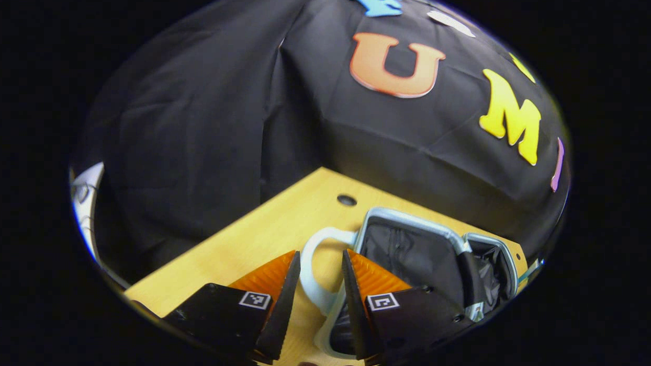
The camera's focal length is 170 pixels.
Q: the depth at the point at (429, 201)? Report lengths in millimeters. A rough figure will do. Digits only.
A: 424
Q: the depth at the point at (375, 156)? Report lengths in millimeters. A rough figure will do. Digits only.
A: 445
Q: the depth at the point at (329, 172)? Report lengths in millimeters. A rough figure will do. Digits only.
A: 478
